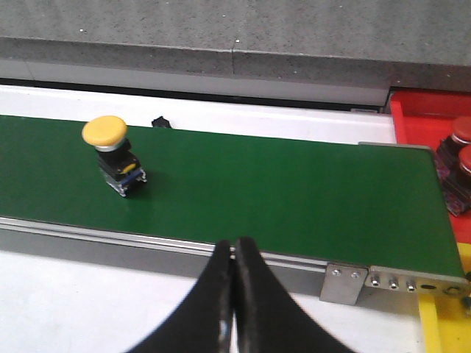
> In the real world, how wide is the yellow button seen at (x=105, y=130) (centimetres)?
3.7
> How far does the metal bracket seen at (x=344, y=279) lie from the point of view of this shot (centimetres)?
31.1
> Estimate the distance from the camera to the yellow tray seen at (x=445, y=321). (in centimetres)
32.5
